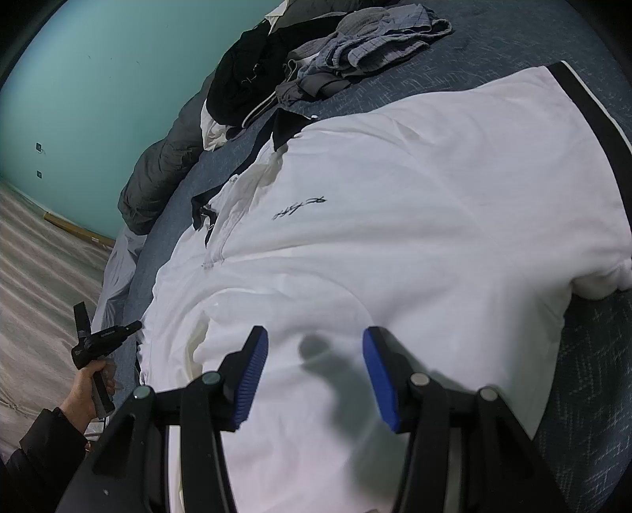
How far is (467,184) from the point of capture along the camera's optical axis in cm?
9.3

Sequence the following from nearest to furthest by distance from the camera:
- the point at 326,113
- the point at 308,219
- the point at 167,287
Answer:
1. the point at 308,219
2. the point at 326,113
3. the point at 167,287

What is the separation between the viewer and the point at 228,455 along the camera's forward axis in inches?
5.17

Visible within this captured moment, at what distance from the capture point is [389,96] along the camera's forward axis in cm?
17.4

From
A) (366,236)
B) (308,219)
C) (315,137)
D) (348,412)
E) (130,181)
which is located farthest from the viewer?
(130,181)

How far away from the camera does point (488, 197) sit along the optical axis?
8.4 centimetres

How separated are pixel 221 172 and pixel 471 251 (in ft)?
1.576

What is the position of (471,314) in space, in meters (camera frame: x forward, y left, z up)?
(0.079, -0.061, -0.018)

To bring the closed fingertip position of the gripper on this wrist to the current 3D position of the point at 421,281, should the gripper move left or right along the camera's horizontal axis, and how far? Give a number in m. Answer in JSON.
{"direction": "right", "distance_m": 0.045}

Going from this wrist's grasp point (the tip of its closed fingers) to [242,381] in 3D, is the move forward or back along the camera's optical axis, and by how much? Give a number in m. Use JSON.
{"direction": "back", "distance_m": 0.055}

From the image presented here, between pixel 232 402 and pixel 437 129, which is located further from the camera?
pixel 437 129

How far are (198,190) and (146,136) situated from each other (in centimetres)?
87.2

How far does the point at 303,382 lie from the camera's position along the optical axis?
0.118 metres

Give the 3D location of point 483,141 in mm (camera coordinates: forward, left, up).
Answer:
(91, -88, 67)

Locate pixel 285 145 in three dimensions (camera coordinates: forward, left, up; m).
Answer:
(0.226, 0.030, 0.129)

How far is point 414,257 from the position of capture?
10.2cm

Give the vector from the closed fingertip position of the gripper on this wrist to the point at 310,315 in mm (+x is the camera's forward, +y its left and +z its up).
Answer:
(4, 4, 11)

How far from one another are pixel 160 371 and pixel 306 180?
1.002 ft

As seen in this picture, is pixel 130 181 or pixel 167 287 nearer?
pixel 167 287

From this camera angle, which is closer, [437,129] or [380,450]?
[380,450]

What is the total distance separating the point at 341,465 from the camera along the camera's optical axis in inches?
3.30

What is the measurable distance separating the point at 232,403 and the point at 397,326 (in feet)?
0.238

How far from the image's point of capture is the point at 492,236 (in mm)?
80

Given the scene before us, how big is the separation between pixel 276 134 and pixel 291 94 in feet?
0.551

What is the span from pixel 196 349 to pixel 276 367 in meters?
0.111

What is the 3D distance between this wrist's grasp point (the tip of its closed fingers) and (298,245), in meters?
0.063

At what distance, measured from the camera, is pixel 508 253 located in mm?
74
